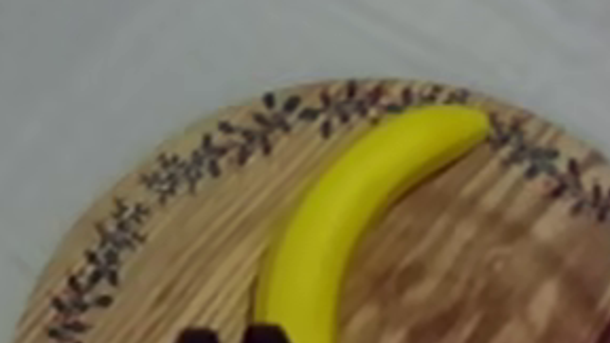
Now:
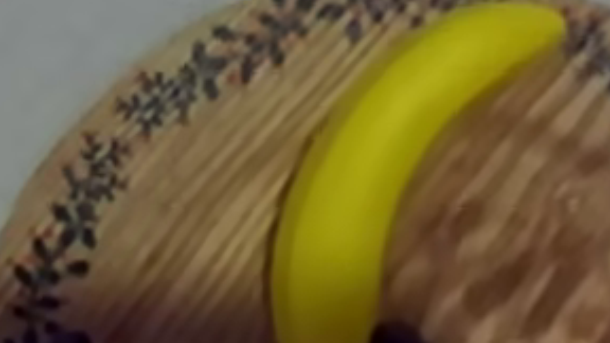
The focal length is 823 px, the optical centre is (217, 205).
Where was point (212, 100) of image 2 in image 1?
[215, 178]
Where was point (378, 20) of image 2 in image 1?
[345, 121]
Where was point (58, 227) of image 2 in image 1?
[89, 268]
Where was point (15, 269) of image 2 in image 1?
[53, 299]
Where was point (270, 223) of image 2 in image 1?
[254, 274]
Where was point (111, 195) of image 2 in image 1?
[132, 246]
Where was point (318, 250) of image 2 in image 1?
[290, 287]
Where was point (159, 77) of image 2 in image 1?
[175, 158]
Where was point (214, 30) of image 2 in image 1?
[219, 125]
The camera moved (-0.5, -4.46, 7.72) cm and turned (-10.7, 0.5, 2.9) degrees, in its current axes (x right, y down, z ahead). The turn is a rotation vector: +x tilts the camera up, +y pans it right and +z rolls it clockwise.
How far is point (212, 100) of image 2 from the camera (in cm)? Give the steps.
In image 1: (215, 178)
Lens distortion: small
With the camera's turn undone = (215, 178) rotated by (10.7, -0.5, -2.9) degrees = (202, 22)
Shift in y = 22 − 100 = -78 px
Pixels from centre = 22 − 205 = -183 px
Depth = (focal length × move down − pixels from centre × move ahead) / shift = (823 × (-4.46) − (-183) × 7.72) / (-78) = (-3670.58 − (-1412.76)) / (-78) = -2257.82 / (-78) = 28.9 cm
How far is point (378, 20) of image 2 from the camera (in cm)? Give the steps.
In image 1: (345, 121)
Lens distortion: too large to triangulate
Depth by eye ≈ 28.3 cm
